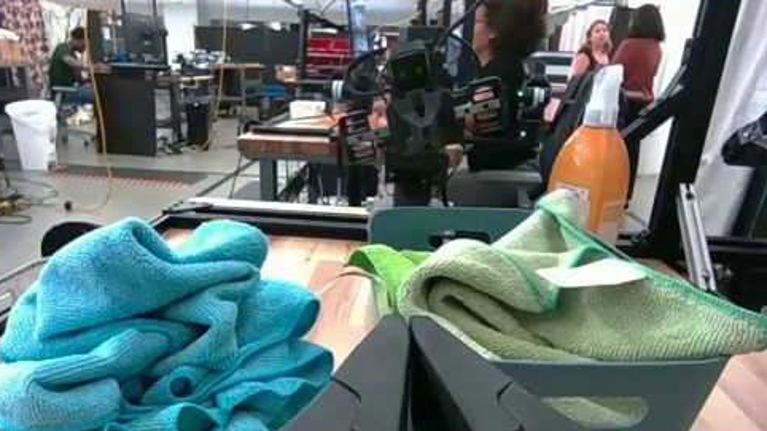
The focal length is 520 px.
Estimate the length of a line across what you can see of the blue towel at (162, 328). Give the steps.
Actual span ≈ 16.9 cm
Edges: (7, 326), (306, 331)
Span in pixels = √((306 − 7)² + (331 − 326)²) = 299 px
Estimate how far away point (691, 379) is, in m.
0.247
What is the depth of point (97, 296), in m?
0.254
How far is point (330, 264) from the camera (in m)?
0.675
